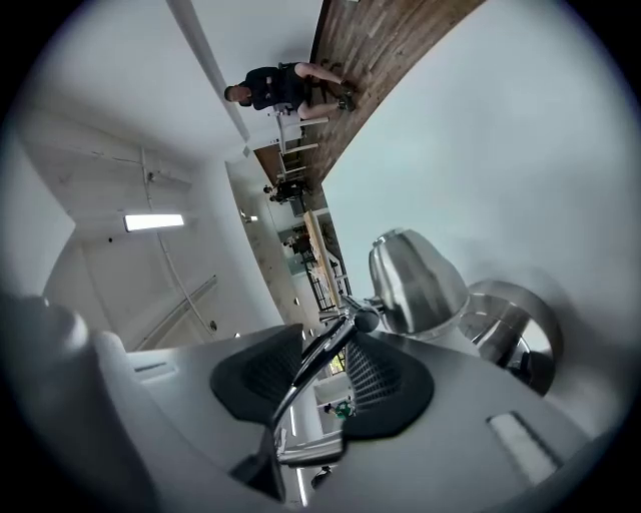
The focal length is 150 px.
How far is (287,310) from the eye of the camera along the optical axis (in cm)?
479.1

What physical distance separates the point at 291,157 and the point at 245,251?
3808 mm

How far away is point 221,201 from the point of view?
3.140 meters

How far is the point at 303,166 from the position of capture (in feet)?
15.016

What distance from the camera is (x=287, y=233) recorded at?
16.633 feet

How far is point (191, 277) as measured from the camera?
2.640 m

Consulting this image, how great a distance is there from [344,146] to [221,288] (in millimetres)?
4224

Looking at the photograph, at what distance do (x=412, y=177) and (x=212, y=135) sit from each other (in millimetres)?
3676

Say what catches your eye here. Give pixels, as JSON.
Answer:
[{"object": "thin bar", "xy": [341, 341]}]

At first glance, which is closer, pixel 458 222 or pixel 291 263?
pixel 458 222

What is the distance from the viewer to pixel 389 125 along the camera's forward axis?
165 millimetres

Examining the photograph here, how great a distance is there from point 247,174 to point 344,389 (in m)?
8.117

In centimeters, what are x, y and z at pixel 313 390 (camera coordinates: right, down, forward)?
(-33.6, 462.8, 401.0)

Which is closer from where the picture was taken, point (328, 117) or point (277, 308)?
point (328, 117)

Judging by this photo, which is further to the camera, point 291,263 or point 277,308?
point 291,263

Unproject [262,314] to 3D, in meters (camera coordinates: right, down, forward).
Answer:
(-1.729, 1.748, 3.923)

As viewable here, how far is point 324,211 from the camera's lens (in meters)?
1.544

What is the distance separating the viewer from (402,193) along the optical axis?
0.677ft
